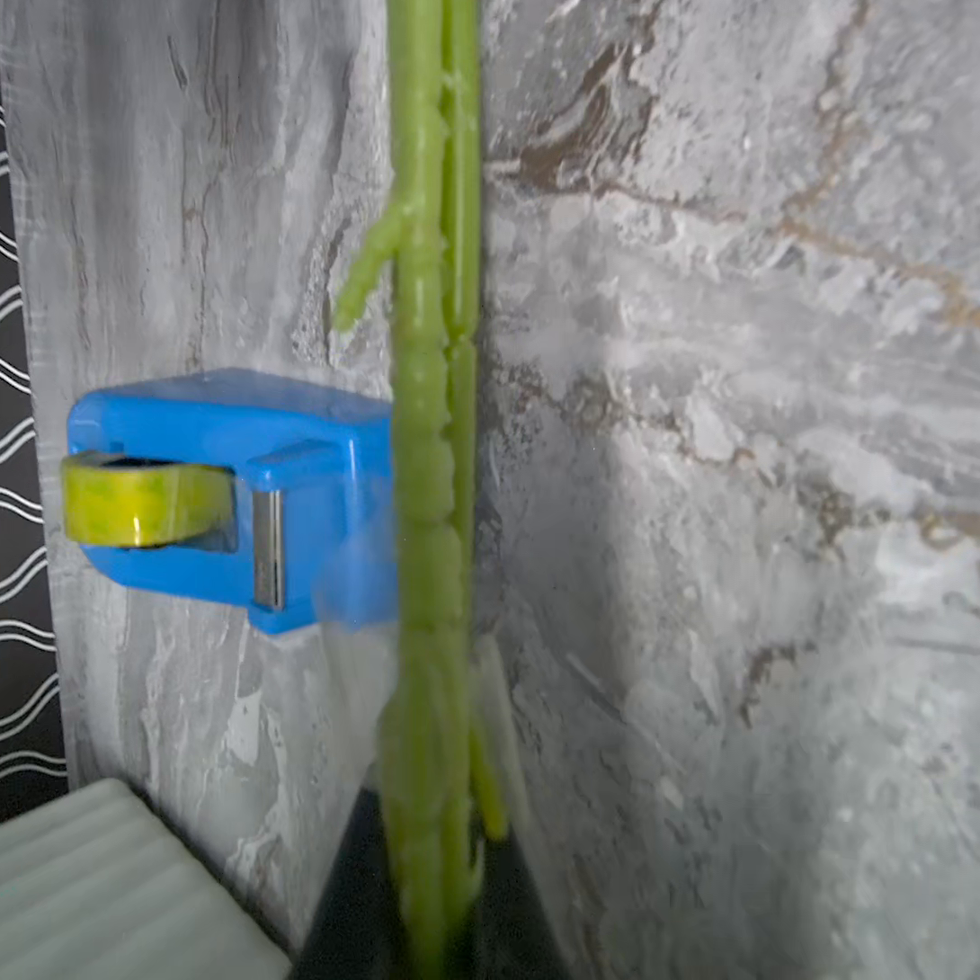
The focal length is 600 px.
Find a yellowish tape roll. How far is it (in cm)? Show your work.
Location: (133, 502)
Opposite edges: (64, 497), (232, 505)
Span in the image = √((232 - 64)² + (505 - 497)²) = 168 px
Actual span ≈ 4.0 cm
Distance from the camera = focal length · actual span / span in the image = 600 · 4.0 / 168 = 14.3 cm
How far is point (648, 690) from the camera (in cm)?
12.0
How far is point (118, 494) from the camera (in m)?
0.14
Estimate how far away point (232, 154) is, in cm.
18.9
